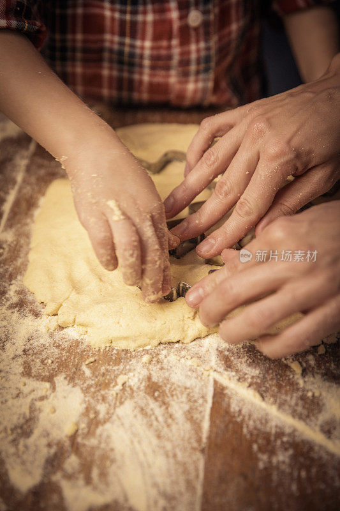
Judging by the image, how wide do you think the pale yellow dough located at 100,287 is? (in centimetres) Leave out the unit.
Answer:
25.3
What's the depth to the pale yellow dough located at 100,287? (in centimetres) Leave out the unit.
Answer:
38.5
